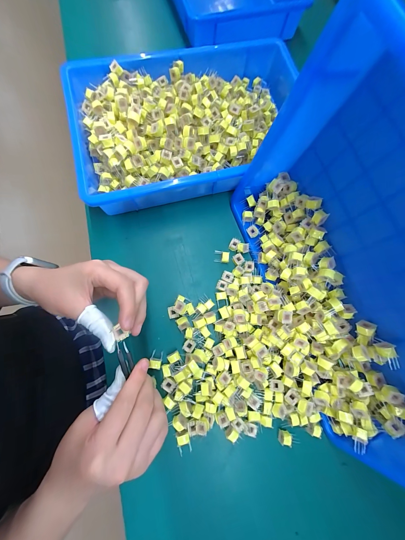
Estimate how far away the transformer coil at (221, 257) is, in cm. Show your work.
Opposite edges: (214, 254), (229, 254)
Actual size ≈ 2.4 cm
Size in the image = 229 - 214 = 15 px
Focal length ≈ 210 px
Distance = focal length · actual size / size in the image = 210 · 2.4 / 15 = 33.6 cm
